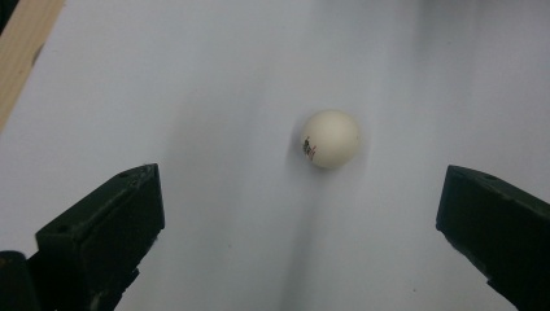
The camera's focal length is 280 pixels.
Q: depth check: the spot at [230, 249] vs the spot at [105, 293], which is farther
[A] the spot at [230, 249]
[B] the spot at [105, 293]
A: A
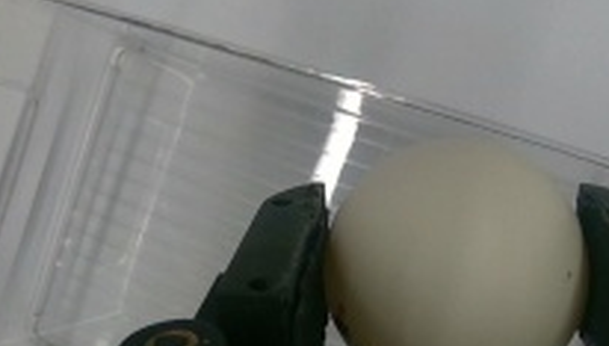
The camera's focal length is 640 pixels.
Q: depth check: the spot at [400, 190] vs the spot at [39, 282], which is farther
[A] the spot at [400, 190]
[B] the spot at [39, 282]
A: B
